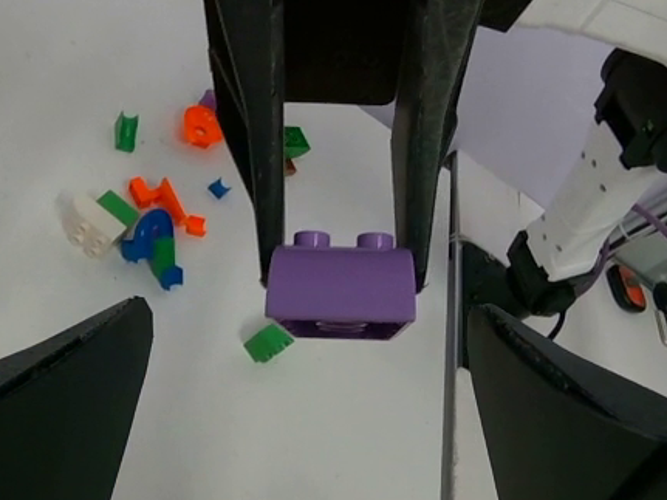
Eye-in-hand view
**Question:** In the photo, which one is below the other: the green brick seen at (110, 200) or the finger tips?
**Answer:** The finger tips appear below the green brick seen at (110, 200) in the photo.

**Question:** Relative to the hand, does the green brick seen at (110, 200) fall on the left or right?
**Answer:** It's left for the green brick seen at (110, 200).

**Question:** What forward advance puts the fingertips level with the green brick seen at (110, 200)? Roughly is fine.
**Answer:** 10 inches along the approach axis.

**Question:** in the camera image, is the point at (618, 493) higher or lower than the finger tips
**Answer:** The point at (618, 493) is lower in the camera image.

